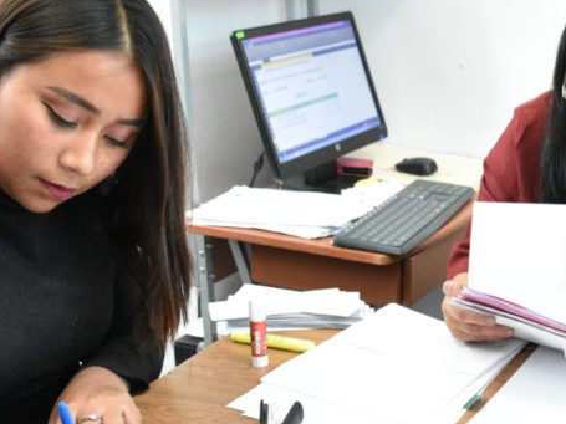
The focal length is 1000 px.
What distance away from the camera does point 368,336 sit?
4.66 ft

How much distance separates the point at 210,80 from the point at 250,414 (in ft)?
4.61

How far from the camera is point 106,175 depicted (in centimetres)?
127

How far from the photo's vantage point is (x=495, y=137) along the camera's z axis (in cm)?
267

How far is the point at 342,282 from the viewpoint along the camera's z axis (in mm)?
2133

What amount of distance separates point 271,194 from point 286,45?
1.21 feet

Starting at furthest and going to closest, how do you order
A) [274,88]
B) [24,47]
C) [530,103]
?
[274,88] → [530,103] → [24,47]

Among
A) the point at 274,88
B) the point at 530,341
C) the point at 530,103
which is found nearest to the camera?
the point at 530,341

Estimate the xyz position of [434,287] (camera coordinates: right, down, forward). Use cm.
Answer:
(34, 17, 224)

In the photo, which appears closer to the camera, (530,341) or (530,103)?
(530,341)

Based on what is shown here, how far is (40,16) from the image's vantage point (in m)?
1.15

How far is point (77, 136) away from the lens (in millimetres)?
1156

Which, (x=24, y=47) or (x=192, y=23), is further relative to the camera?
(x=192, y=23)

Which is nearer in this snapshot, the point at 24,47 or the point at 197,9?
the point at 24,47

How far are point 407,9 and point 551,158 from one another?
128 centimetres

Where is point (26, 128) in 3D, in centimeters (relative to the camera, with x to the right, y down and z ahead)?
(-27, -9, 115)

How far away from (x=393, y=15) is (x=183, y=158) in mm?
1569

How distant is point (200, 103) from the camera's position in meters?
2.47

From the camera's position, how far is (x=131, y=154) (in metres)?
1.33

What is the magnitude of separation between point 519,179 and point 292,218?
25.0 inches

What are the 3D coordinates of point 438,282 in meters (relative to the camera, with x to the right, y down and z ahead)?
(0.35, 0.16, 2.26)

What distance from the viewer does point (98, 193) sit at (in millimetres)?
1390

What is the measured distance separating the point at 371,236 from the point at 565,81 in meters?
0.61
